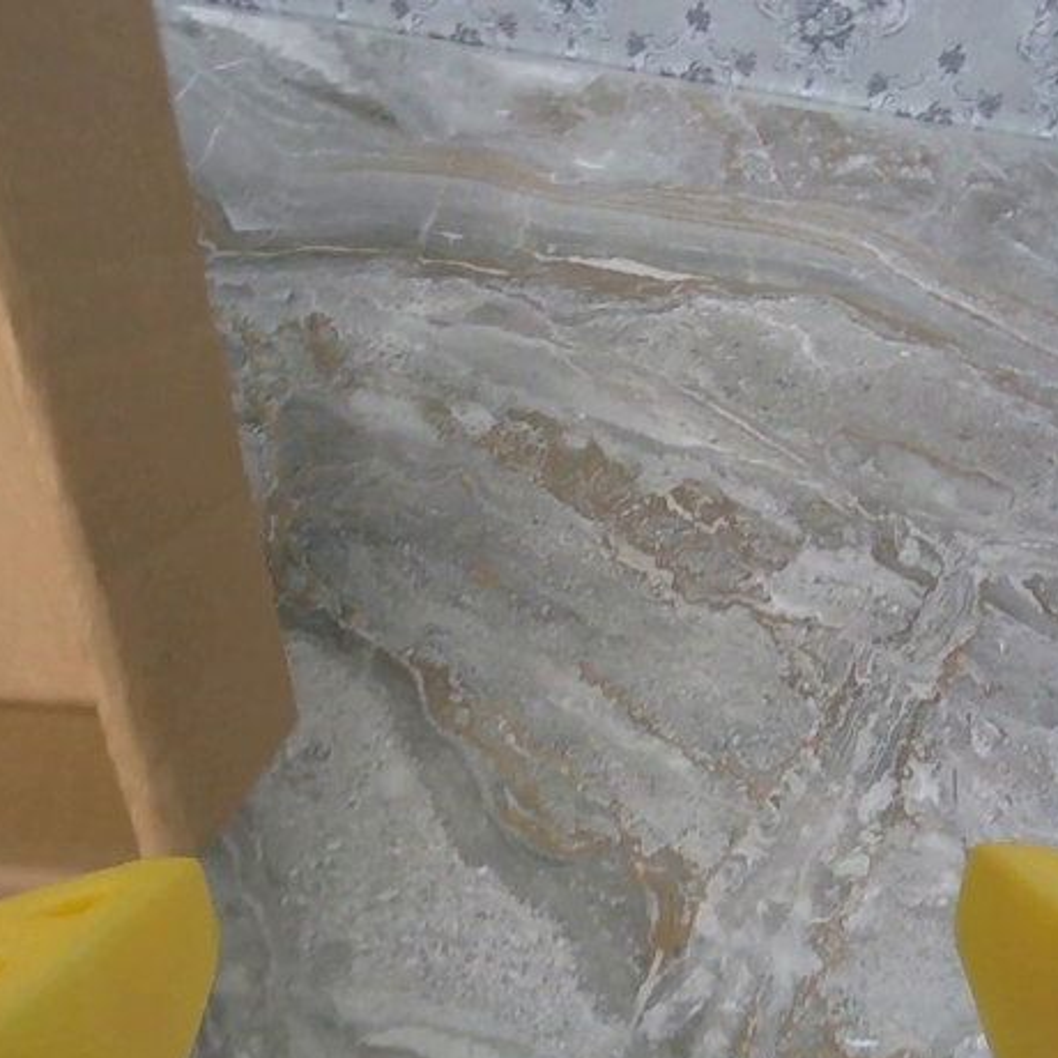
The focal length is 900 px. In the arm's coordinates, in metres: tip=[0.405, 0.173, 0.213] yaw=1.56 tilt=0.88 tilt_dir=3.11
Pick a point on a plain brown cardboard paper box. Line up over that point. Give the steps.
Plain brown cardboard paper box: at (8, 343)
Spot straight below the gripper: (572, 948)
Offset right in the picture ≈ -0.082 m
Offset up in the picture ≈ 0.076 m
Picture right, in the arm's axes = (cos(yaw), sin(yaw)) = (cos(1.56), sin(1.56)) = (0.011, 1.000)
Picture up, in the arm's axes = (-sin(yaw), cos(yaw)) = (-1.000, 0.011)
Move = offset right × picture right + offset up × picture up = -0.082 × (0.011, 1.000) + 0.076 × (-1.000, 0.011) = (-0.077, -0.081) m
New position = tip + move = (0.405, 0.173) + (-0.077, -0.081) = (0.328, 0.092) m
Length of the move = √((-0.077)² + (-0.081)²) = 0.112 m
Already lined up (within 0.02 m)? 0.112 ≥ 0.02, so no
